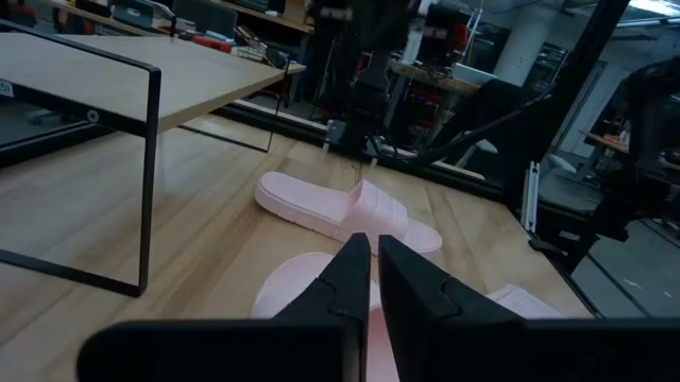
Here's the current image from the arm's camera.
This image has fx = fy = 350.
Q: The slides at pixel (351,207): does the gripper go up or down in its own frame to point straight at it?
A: Down.
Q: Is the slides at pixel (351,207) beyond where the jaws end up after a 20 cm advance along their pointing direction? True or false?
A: True.
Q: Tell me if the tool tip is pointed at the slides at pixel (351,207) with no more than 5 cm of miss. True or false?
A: False.
